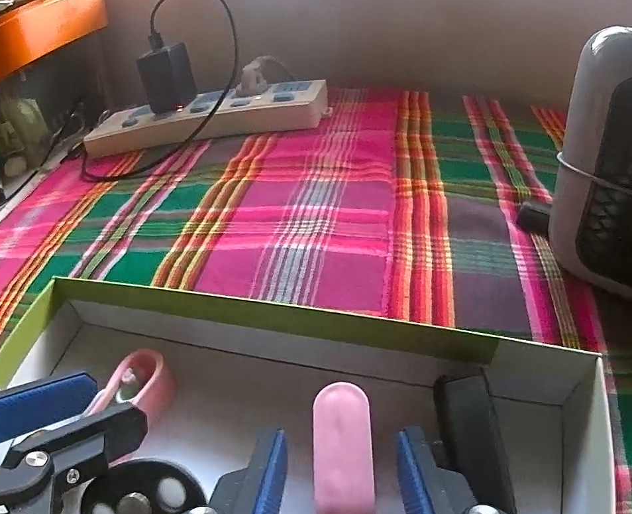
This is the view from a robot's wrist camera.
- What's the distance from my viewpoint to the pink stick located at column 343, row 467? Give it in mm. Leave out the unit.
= 105
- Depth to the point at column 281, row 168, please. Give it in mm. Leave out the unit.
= 295
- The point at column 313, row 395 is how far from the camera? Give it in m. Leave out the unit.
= 0.148
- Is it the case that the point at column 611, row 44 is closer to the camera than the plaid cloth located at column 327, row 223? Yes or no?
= yes
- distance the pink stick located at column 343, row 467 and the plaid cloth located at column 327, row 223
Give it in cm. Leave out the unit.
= 15.1
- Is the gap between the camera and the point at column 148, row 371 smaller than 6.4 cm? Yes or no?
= no
